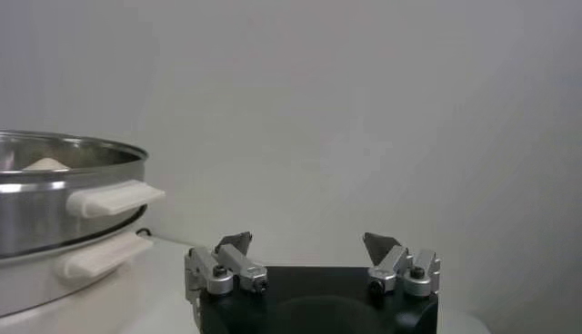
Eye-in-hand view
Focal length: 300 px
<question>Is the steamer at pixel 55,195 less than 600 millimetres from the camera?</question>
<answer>yep</answer>
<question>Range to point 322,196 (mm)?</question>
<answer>559 millimetres</answer>
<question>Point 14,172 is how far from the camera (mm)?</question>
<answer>241 millimetres</answer>
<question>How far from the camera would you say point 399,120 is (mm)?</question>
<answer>508 millimetres</answer>
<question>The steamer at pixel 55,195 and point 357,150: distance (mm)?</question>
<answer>427 millimetres</answer>
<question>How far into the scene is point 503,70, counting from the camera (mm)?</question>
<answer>462 millimetres</answer>
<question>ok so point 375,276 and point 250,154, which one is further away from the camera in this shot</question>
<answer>point 250,154</answer>
